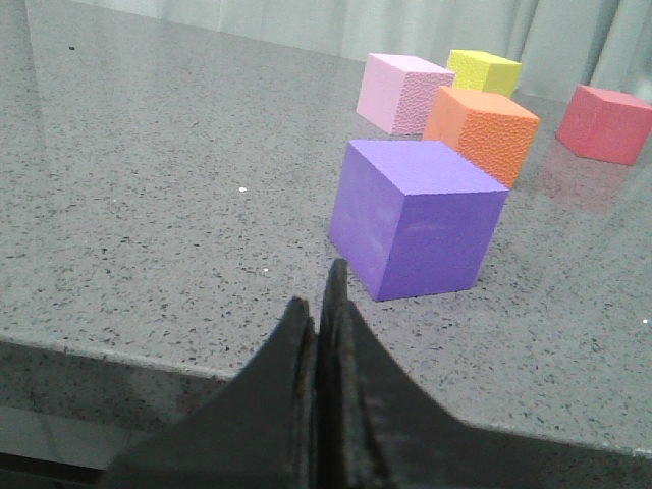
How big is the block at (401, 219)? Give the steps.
Physical span: about 8.1 cm
Edge pixels: (335, 205), (490, 238)
Span in the image = sqrt((490 - 335)^2 + (238 - 205)^2) = 158 px
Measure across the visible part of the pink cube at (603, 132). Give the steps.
Physical span: about 7.3 cm
Edge pixels: (598, 159), (612, 90)
Span in the image = sqrt((612 - 598)^2 + (159 - 90)^2) = 70 px
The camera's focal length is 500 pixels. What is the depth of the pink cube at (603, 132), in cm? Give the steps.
Distance from the camera = focal length * physical span / span in the image = 500 * 7.3 / 70 = 52.1 cm
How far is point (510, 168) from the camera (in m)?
0.39
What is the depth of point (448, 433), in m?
0.07
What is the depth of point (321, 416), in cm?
9.5
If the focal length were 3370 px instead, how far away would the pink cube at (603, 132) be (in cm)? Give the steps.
Distance from the camera = focal length * physical span / span in the image = 3370 * 7.3 / 70 = 351.4 cm
